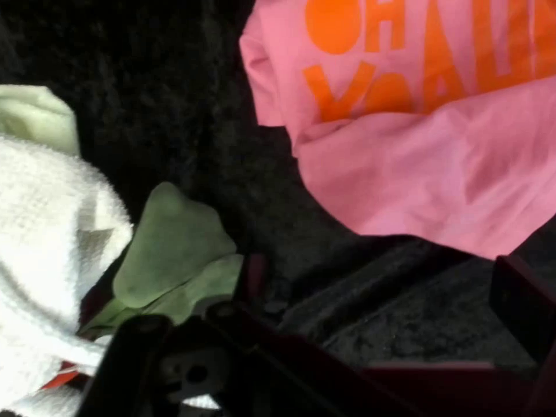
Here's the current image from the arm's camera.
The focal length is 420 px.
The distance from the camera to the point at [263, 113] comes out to eleven inches.
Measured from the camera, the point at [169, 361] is four inches away.
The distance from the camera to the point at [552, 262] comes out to eleven inches.
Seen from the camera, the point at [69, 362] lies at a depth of eleven inches.
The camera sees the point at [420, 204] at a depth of eight inches.
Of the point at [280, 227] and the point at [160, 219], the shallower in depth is the point at [160, 219].
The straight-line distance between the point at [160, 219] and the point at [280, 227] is three inches.
